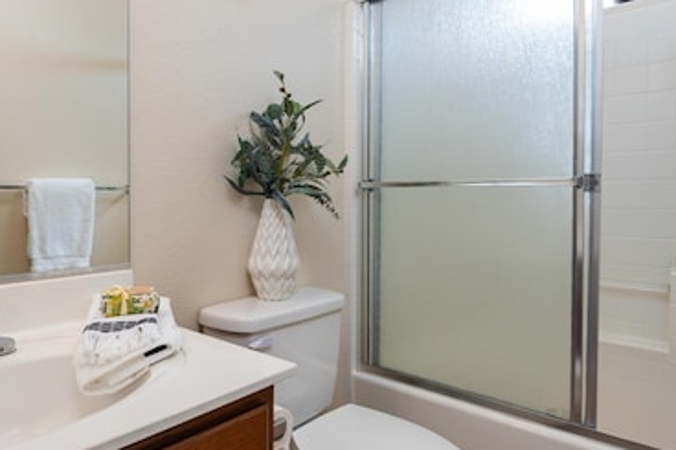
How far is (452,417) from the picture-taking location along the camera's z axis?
1.62 m

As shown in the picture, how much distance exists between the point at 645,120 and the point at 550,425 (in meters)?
1.35

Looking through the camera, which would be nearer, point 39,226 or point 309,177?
point 39,226

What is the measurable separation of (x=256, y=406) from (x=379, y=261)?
1.12 m

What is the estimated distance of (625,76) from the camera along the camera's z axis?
6.83 ft

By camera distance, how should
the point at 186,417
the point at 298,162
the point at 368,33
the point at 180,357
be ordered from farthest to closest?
the point at 368,33
the point at 298,162
the point at 180,357
the point at 186,417

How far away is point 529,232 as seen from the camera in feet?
4.92

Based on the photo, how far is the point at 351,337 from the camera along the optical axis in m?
1.87

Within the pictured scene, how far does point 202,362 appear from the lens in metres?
0.84

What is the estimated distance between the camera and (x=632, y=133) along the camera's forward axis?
2074 millimetres

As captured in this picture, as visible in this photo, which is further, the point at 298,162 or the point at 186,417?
the point at 298,162

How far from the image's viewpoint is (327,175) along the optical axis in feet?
5.26

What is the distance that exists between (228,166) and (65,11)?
54cm

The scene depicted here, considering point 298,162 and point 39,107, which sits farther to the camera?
point 298,162

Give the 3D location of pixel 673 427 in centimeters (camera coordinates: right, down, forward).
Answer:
(122, 73, 188)

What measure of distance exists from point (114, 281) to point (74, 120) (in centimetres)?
37

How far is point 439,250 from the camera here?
1727 mm

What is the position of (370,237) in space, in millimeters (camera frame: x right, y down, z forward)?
(120, 41, 1869)

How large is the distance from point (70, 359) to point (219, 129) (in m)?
0.70

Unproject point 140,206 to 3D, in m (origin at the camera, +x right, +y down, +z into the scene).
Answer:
(-0.48, -0.05, 1.18)

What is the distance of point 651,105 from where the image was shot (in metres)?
2.02

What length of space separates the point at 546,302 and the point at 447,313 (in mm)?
350

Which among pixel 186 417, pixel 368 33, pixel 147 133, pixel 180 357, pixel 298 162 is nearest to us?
pixel 186 417
